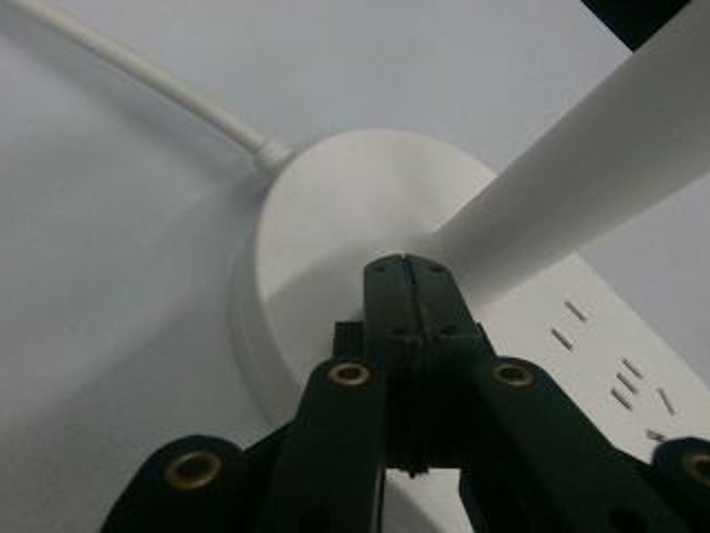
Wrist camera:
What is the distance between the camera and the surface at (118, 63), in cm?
13.6 cm
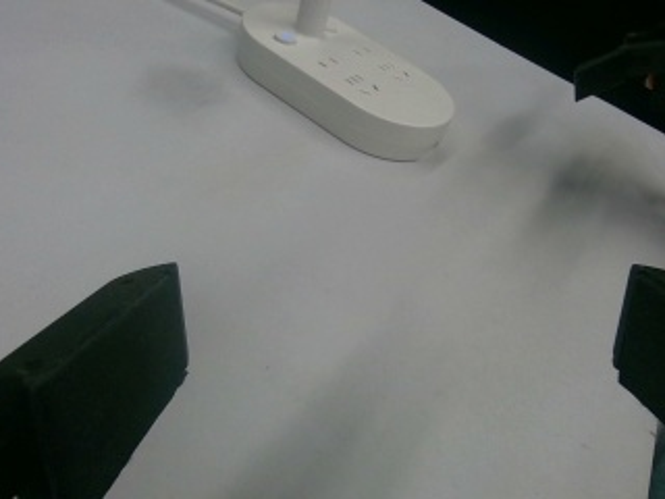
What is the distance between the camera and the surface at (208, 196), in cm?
24.9 cm
